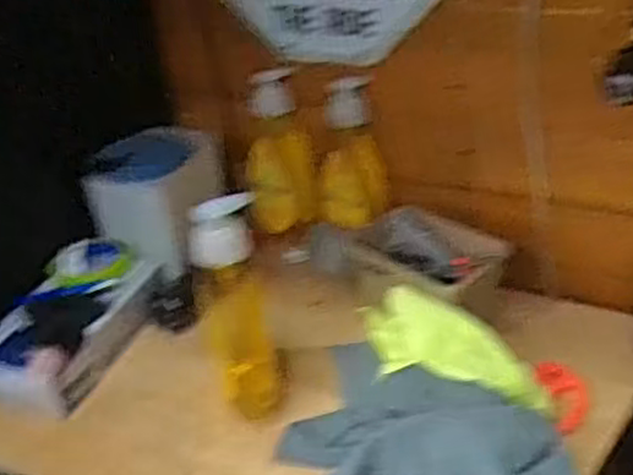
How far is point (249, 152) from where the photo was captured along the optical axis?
1.044m

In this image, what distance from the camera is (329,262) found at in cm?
101.9

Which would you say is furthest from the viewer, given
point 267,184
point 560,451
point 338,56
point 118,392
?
point 267,184

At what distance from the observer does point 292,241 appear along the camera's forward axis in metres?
1.078

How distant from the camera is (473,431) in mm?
683

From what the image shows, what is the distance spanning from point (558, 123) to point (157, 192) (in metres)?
0.470

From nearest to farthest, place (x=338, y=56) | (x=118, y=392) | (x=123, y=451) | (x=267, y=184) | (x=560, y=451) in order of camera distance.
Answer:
(x=560, y=451)
(x=123, y=451)
(x=118, y=392)
(x=338, y=56)
(x=267, y=184)

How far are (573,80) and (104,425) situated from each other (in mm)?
593

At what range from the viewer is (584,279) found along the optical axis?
96.0cm

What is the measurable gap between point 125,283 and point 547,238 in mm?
499

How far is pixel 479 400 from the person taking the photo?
71.3cm

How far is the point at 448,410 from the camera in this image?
2.322 feet

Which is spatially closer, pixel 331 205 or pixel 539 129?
pixel 539 129

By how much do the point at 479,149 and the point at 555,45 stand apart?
152mm

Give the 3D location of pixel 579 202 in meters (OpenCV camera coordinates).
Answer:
(0.294, -0.039, 0.896)

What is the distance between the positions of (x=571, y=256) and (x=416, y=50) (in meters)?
0.304

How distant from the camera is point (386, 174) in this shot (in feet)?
3.265

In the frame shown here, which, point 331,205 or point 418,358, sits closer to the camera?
point 418,358

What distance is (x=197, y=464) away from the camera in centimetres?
73.8

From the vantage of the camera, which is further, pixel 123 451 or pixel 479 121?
pixel 479 121

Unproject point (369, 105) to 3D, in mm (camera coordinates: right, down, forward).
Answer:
(64, -159, 965)

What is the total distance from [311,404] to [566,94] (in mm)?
418

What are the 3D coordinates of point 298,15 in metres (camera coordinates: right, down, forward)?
(-0.022, -0.263, 0.945)
